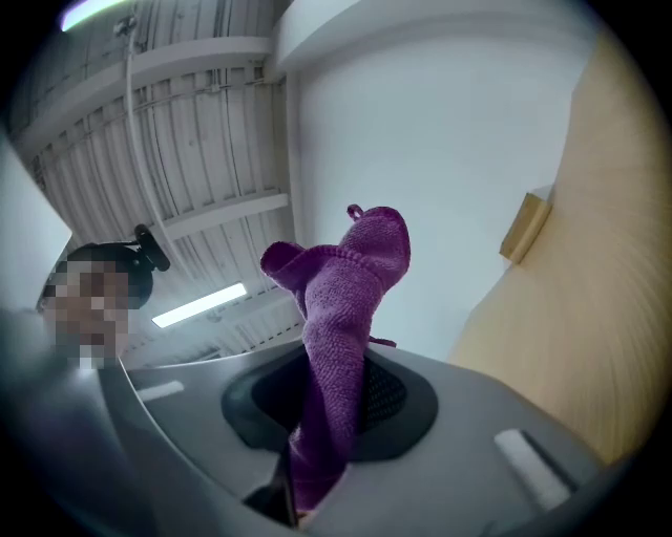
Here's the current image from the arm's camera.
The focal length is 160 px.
Find the distance between point 249,192 and the camera.
Answer: 156.6cm
Estimate how far the cloth at 341,305 lies from point 412,154 in the physical scene.
Answer: 82.7cm
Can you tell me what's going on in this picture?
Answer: A twisted purple fabric item rises up in the middle of a wide, fisheye view, with a grey surface and a dark opening around it. A person wearing something dark on their head is at the left, with their face pixelated. Above are a white wall and a ceiling with bright strip lights, and a pale tan surface curves along the right.
distance camera the cloth at 341,305
Answer: 8.3cm
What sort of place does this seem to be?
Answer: Indoors, a room with an exposed beamed ceiling
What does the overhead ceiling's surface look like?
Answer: White with ridged, corrugated lines
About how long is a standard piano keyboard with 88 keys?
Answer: A standard 88-key piano keyboard is about 1.2 metres (4 feet) long.
distance point 426,228 and point 210,223
Answer: 174.1cm
